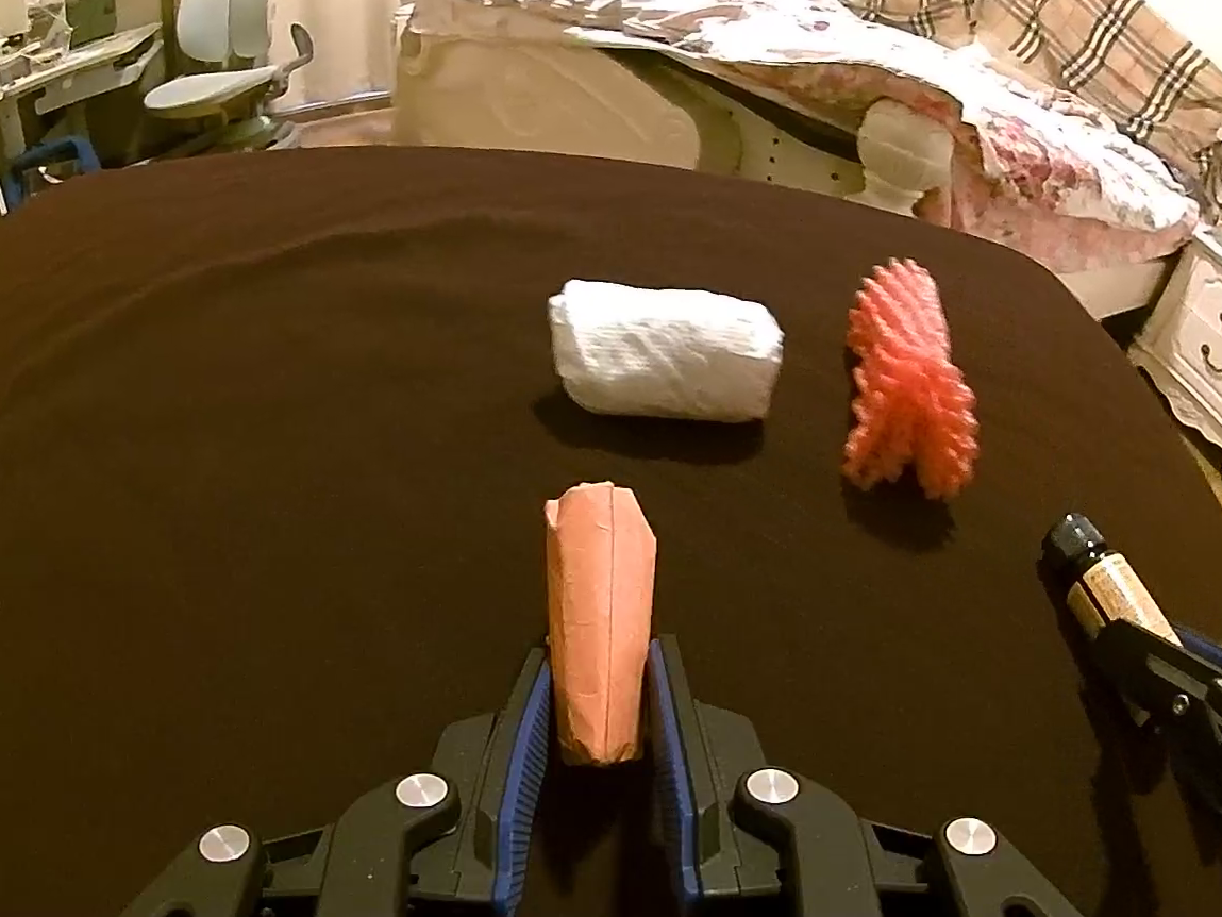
<question>Is the white rolled paper wad at pixel 664,365 or is the salmon-pink folded paper packet at pixel 603,620 the farther one from the camera? Return JSON.</question>
<answer>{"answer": "white rolled paper wad"}</answer>
<question>Determine the physical width of the salmon-pink folded paper packet at pixel 603,620. Give it in centimeters. Return JSON.</question>
<answer>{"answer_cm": 1.8}</answer>
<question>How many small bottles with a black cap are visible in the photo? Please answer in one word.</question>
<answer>One</answer>
<question>Is the white rolled paper wad at pixel 664,365 more than 2 centimeters in width? Return JSON.</question>
<answer>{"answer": true}</answer>
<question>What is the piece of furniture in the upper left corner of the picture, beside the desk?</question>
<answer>It is a pale chair with a backrest and an armrest.</answer>
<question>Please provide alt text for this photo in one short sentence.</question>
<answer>A robotic gripper holds an orange-pink object above a dark brown surface on which other small items are lying, with a bedroom behind.</answer>
